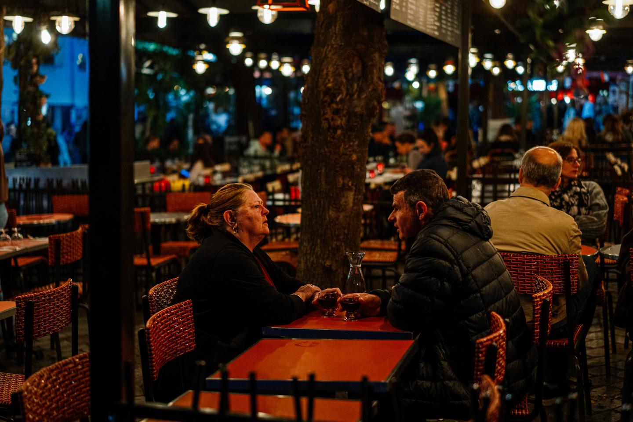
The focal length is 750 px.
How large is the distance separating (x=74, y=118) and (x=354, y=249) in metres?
14.0

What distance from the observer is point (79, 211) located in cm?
904

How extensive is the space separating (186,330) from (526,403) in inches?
61.4

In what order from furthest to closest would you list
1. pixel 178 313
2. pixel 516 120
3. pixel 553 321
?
pixel 516 120, pixel 553 321, pixel 178 313

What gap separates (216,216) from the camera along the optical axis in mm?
3768

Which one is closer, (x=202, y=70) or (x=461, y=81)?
(x=461, y=81)

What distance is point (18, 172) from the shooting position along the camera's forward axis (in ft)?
39.6

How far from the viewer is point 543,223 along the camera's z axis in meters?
4.38

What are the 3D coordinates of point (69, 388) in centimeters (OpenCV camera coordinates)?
(-80, 57, 241)

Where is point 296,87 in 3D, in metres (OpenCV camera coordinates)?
(-0.84, -5.29, 31.97)

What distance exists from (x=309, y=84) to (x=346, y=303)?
2.13 m

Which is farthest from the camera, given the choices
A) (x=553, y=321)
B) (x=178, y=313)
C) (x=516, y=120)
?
(x=516, y=120)

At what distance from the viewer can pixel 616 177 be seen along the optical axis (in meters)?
9.88

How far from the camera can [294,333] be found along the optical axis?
11.0 ft

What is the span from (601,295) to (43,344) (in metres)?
4.49

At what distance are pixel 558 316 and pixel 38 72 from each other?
32.7 feet

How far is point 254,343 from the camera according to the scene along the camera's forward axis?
3.36 meters

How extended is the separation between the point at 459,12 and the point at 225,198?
3654mm

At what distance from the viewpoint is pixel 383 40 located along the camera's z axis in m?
5.20

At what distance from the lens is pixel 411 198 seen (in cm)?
347

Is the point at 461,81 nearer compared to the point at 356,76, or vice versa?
the point at 356,76

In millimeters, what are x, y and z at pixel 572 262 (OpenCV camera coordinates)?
(1441, 290, 4188)

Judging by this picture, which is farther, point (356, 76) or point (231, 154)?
point (231, 154)
